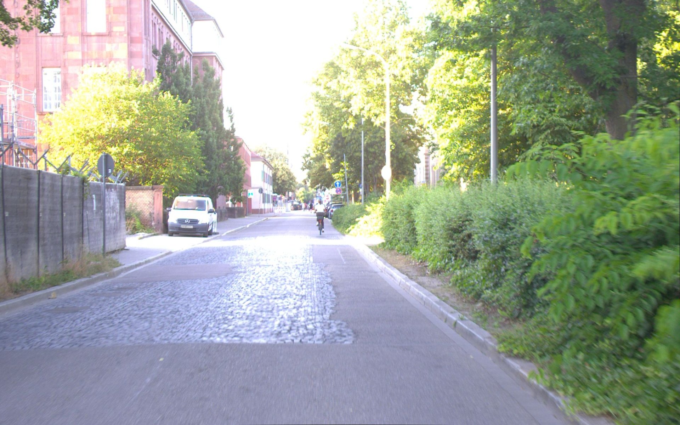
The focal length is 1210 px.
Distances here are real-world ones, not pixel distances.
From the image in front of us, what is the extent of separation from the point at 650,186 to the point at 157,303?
510 inches

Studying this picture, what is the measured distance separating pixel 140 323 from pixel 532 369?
7.77 metres

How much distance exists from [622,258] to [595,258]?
0.91 ft

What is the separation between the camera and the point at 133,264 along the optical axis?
114ft

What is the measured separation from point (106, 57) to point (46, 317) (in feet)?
176

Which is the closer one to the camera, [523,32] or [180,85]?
[523,32]

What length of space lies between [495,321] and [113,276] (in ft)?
46.3

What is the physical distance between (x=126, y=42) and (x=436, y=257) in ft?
149

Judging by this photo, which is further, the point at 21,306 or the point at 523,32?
the point at 523,32

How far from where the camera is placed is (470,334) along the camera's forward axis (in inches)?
554

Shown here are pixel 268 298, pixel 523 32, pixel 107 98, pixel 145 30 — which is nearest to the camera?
pixel 268 298

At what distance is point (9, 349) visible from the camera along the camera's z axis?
14.2 meters

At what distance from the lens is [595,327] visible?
991 centimetres

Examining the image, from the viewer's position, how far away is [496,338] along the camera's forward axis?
13359 millimetres

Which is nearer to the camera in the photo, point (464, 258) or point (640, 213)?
point (640, 213)

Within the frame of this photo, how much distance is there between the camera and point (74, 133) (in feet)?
193

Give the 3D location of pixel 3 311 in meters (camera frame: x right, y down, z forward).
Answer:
(-5.13, 1.57, 18.61)

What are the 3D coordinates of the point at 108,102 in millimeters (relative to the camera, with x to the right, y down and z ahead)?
(-11144, -5092, 58871)

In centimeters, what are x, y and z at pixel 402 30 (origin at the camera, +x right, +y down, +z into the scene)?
(371, -1015, 6993)

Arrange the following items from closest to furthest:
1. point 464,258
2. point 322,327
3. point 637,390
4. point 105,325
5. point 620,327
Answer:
point 637,390 < point 620,327 < point 322,327 < point 105,325 < point 464,258

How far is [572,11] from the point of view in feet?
93.3

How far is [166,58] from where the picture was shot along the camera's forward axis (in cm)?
7485

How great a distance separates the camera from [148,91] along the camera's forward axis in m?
60.6
